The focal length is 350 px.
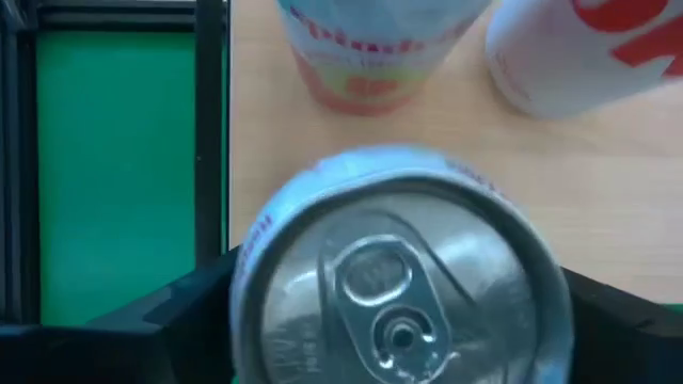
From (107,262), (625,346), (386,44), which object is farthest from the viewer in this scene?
(107,262)

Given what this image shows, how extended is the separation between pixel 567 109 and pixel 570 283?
0.108 m

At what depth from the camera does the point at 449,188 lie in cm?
6.8

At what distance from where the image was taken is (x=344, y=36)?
8.3 centimetres

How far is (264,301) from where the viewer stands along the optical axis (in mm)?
67

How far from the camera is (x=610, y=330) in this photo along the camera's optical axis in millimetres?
62

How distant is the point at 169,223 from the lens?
0.325m

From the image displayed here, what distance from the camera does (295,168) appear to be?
0.175 meters

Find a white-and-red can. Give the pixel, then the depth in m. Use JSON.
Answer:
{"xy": [599, 52], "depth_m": 0.107}

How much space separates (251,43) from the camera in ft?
0.564

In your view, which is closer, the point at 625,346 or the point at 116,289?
the point at 625,346

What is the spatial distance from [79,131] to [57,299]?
161mm

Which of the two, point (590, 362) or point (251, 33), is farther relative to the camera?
point (251, 33)

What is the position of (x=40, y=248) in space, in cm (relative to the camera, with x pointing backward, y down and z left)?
(-32.4, 4.9, 28.8)

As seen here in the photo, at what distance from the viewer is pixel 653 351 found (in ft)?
0.179

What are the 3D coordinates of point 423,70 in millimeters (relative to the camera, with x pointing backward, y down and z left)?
(-112, -41, -26)

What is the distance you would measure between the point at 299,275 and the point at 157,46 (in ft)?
1.105

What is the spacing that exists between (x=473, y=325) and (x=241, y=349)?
4.5 centimetres
